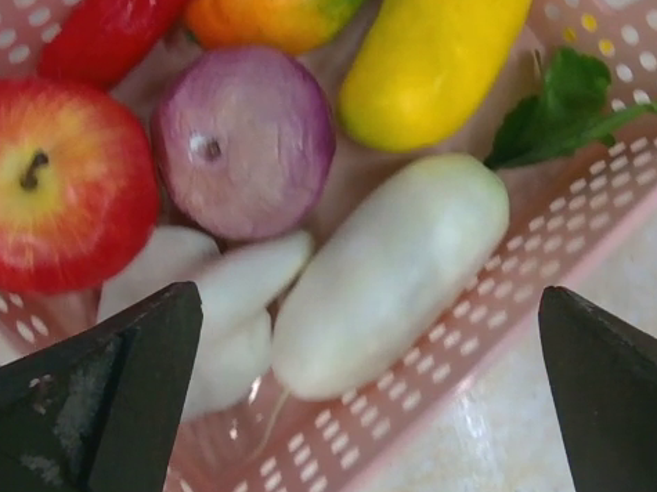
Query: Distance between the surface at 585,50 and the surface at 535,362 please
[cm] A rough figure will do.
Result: 16 centimetres
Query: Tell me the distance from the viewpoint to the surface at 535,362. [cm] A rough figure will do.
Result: 30 centimetres
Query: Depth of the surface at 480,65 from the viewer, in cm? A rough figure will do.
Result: 24 centimetres
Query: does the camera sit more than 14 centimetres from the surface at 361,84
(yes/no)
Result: yes
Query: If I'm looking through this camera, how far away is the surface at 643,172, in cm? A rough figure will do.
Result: 24 centimetres
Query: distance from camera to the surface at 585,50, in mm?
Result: 281 millimetres
